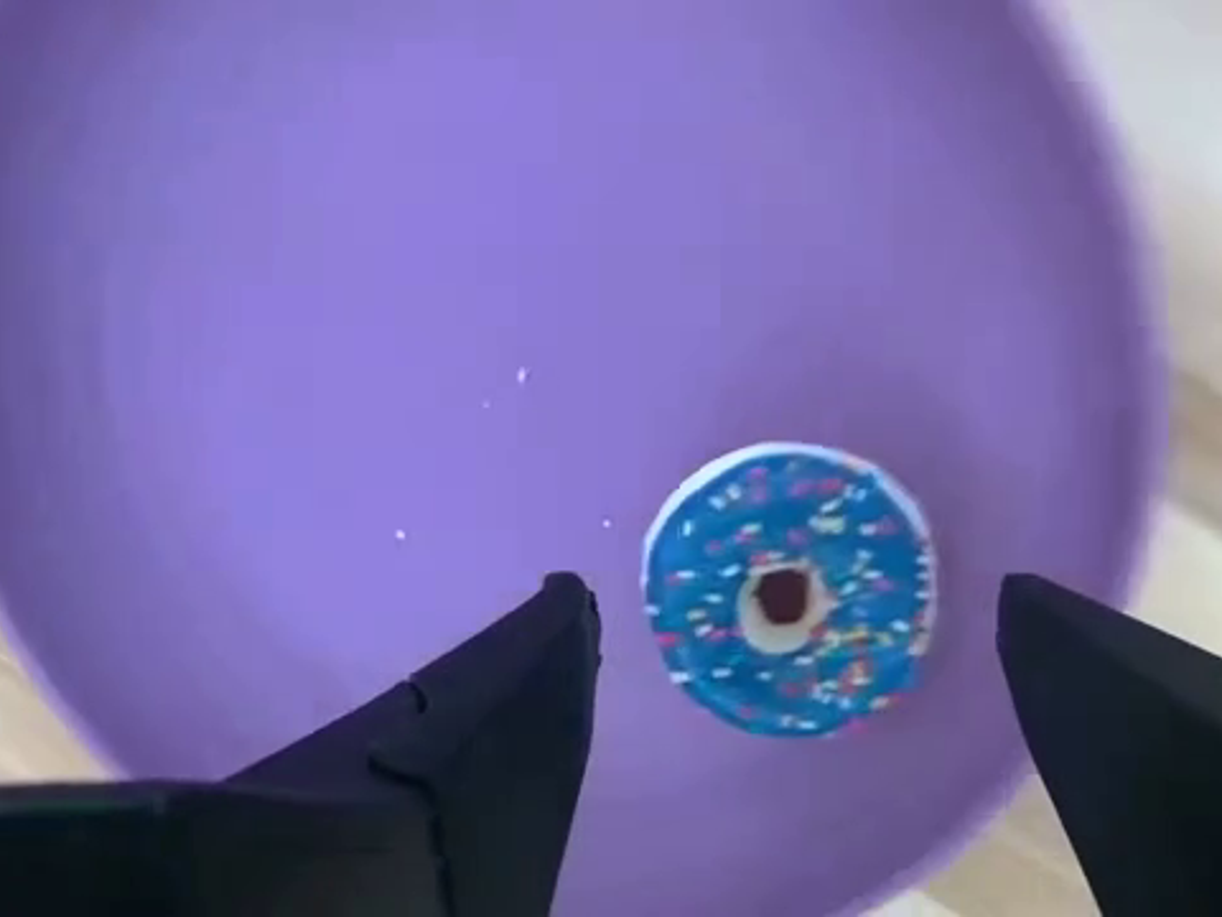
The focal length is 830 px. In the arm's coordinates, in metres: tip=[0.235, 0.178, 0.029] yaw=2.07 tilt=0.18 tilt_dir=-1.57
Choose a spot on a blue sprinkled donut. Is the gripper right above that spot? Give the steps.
Blue sprinkled donut: at (790, 556)
Where the gripper would land: (821, 542)
Gap right in the picture ≈ -0.005 m
Gap up in the picture ≈ -0.002 m
Picture right, in the arm's axes = (cos(yaw), sin(yaw)) = (cos(2.07), sin(2.07)) = (-0.479, 0.878)
Picture up, in the arm's axes = (-sin(yaw), cos(yaw)) = (-0.878, -0.479)
Move = gap right × picture right + gap up × picture up = -0.005 × (-0.479, 0.878) + (-0.002) × (-0.878, -0.479) = (0.004, -0.003) m
Goal = tip + move = (0.235, 0.178) + (0.004, -0.003) = (0.239, 0.175) m
Distance to move = √(0.004² + (-0.003)²) = 0.005 m
Lined up (within 0.02 m)? 0.005 < 0.02, so yes
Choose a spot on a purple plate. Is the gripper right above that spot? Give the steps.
Purple plate: at (390, 268)
Where the gripper would land: (821, 542)
Gap right in the picture ≈ -0.075 m
Gap up in the picture ≈ 0.042 m
Picture right, in the arm's axes = (cos(yaw), sin(yaw)) = (cos(2.07), sin(2.07)) = (-0.479, 0.878)
Picture up, in the arm's axes = (-sin(yaw), cos(yaw)) = (-0.878, -0.479)
Move = gap right × picture right + gap up × picture up = -0.075 × (-0.479, 0.878) + 0.042 × (-0.878, -0.479) = (-0.001, -0.086) m
Goal = tip + move = (0.235, 0.178) + (-0.001, -0.086) = (0.234, 0.092) m
Distance to move = √((-0.001)² + (-0.086)²) = 0.086 m
Lined up (within 0.02 m)? 0.086 ≥ 0.02, so no
